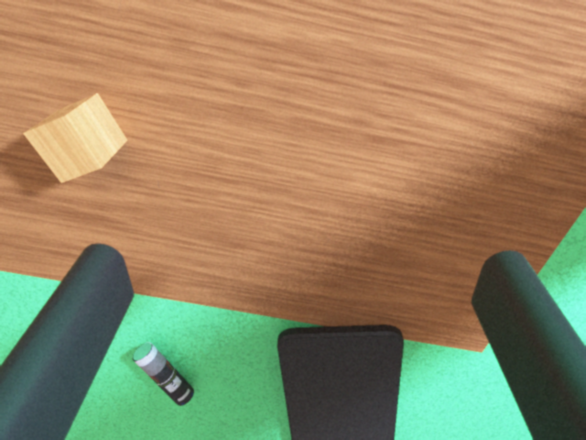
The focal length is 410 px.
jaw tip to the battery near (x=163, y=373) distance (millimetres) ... 206
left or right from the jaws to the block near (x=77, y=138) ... left
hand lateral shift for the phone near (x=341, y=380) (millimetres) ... right: 27
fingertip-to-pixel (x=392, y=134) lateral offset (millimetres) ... right: 39
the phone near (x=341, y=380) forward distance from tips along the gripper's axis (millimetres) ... 93
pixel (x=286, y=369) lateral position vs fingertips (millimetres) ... left: 9
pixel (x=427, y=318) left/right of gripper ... right
